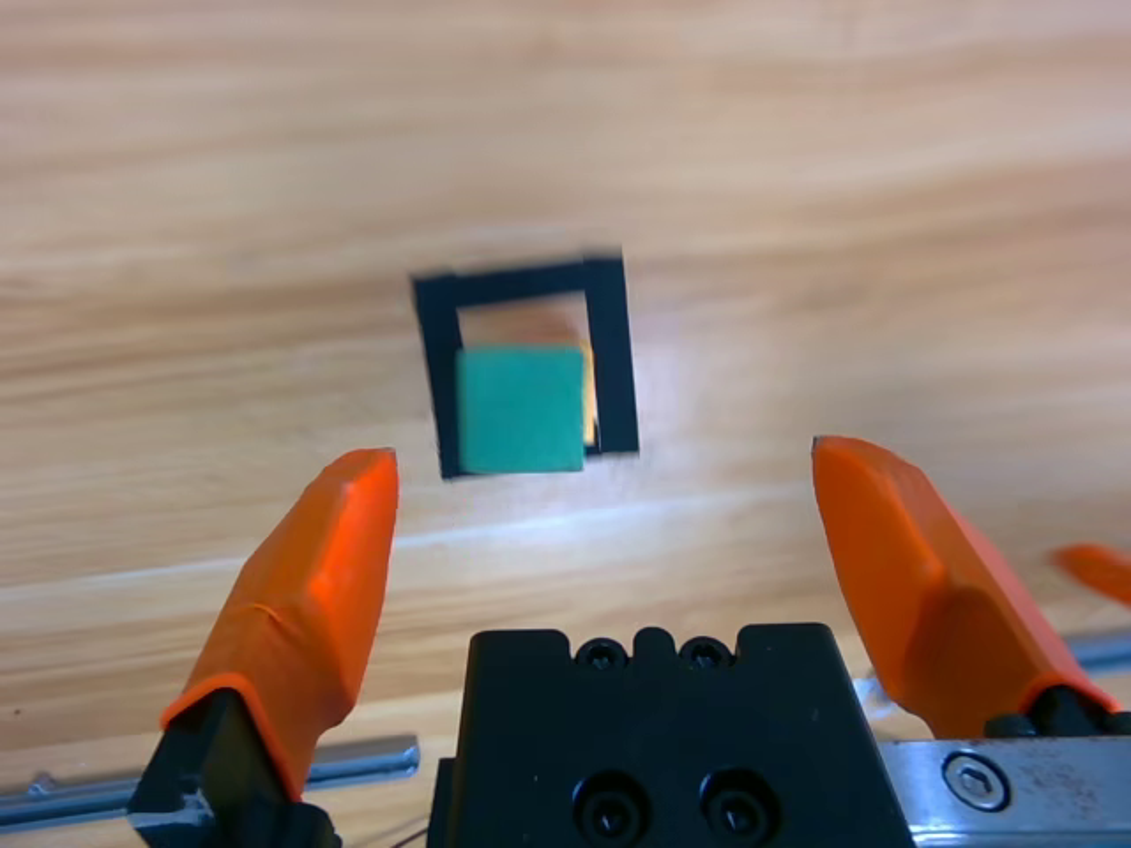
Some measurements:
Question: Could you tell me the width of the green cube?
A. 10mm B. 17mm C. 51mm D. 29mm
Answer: C

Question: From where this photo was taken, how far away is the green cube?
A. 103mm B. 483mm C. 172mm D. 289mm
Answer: D

